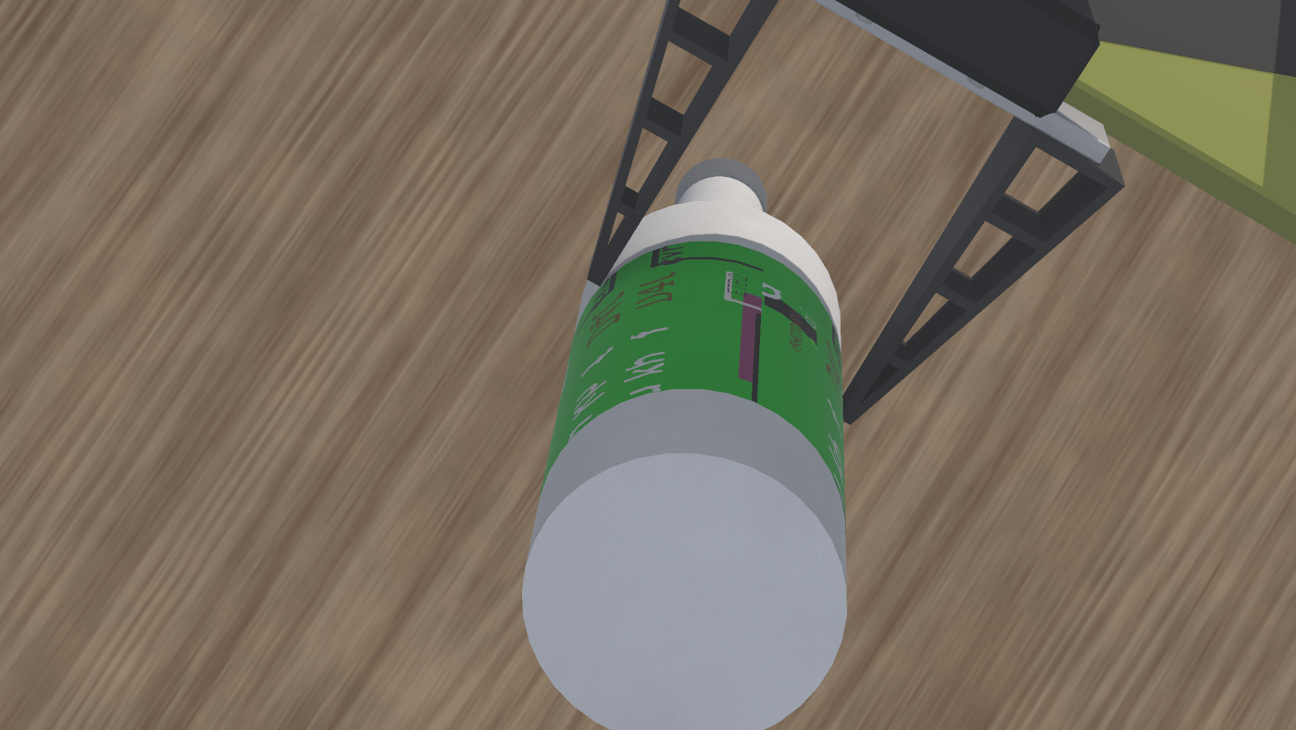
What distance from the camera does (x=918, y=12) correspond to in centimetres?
78.0

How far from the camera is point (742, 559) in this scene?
2.305ft

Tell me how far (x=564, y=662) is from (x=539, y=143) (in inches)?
42.61

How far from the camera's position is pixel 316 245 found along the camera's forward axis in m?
1.76

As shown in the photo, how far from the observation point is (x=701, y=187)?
0.96m

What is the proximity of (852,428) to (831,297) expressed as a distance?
2.883 ft

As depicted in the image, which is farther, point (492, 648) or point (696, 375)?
point (492, 648)

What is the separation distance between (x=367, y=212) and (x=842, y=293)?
0.919ft

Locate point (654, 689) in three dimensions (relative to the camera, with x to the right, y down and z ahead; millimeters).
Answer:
(2, 77, 716)

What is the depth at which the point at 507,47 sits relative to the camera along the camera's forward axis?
1.79 metres

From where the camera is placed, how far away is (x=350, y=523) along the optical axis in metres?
1.72

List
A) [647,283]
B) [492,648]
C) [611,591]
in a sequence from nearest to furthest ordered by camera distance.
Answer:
[611,591] → [647,283] → [492,648]

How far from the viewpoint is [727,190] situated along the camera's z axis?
3.124 feet

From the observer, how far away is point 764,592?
27.77 inches

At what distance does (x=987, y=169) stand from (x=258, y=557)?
95.2 centimetres

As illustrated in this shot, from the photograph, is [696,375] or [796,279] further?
[796,279]

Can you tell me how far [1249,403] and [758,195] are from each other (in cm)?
83.3

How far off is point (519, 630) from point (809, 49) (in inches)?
15.16

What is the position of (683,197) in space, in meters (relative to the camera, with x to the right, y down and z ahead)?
(0.011, -0.053, 0.963)

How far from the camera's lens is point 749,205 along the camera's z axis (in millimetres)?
949

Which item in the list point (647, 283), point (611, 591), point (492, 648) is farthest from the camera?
point (492, 648)

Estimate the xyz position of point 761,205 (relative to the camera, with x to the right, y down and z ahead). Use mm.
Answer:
(36, -51, 970)
